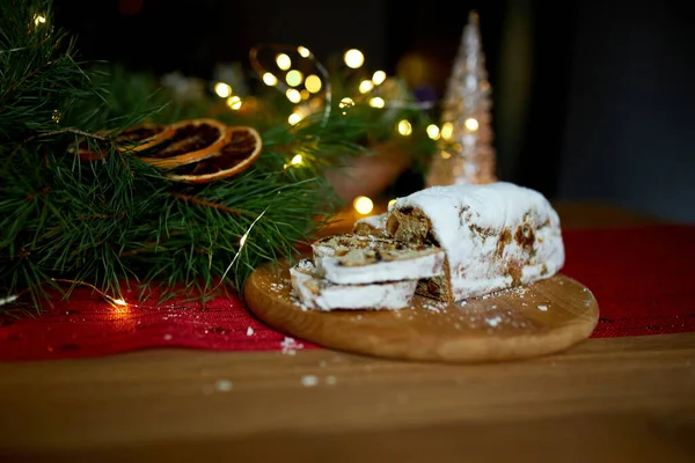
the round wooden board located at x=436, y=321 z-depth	60.8 cm
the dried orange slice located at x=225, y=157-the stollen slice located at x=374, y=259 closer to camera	the stollen slice
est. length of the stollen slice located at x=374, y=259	9.2 cm
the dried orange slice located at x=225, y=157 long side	7.5 cm
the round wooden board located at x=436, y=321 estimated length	23.7 cm
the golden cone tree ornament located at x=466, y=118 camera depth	99.4 cm
